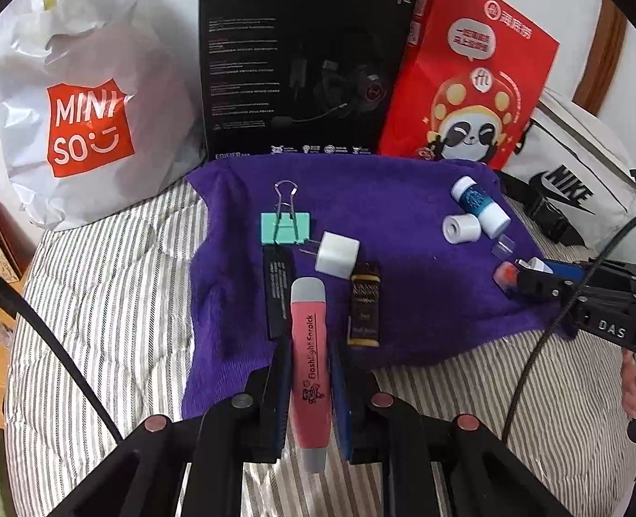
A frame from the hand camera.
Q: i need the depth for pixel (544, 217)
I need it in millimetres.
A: Estimated at 328 millimetres.
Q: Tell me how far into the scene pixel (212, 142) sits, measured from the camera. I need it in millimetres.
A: Roughly 279 millimetres.
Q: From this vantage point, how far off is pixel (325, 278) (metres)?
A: Depth: 0.227 metres.
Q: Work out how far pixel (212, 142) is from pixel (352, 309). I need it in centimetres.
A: Just about 23.1 centimetres.
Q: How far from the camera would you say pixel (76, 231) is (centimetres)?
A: Its depth is about 23.0 centimetres.
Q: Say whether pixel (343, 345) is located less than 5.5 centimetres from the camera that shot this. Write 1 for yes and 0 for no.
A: 0
